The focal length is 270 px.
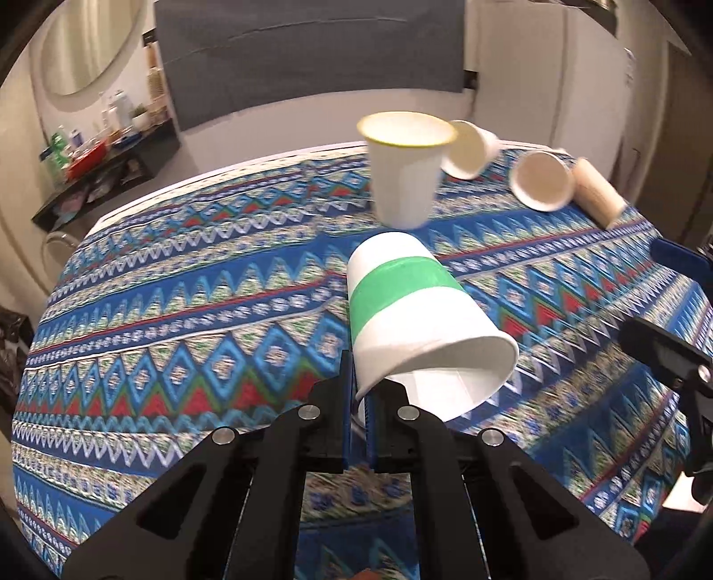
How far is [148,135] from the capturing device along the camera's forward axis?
582 millimetres

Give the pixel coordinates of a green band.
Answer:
(401,283)

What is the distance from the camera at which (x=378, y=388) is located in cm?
9.1

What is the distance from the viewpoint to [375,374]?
0.091 metres

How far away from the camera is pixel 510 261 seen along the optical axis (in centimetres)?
20.9

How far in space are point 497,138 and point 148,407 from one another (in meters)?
1.255

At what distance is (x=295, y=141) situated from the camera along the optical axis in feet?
3.057

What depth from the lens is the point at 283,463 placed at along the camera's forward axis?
5.6cm

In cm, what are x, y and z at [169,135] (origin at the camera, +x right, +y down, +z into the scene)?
(-67.3, -56.1, 70.1)

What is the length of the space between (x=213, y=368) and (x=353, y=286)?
106 mm

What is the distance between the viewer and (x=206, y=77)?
63.5 centimetres

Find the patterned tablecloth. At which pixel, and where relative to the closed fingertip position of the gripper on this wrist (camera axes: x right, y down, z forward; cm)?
(178, 339), offset (-13.0, 0.1, 3.9)

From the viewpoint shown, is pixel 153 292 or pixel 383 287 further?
pixel 153 292

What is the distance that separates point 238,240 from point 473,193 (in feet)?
0.834

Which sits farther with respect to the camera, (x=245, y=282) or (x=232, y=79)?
(x=232, y=79)

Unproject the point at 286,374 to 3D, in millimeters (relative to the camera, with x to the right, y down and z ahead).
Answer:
(-41, 49, 153)

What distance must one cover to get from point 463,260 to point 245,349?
0.176m

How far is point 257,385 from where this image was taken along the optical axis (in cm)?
14.8

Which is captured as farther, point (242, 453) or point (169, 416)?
point (169, 416)
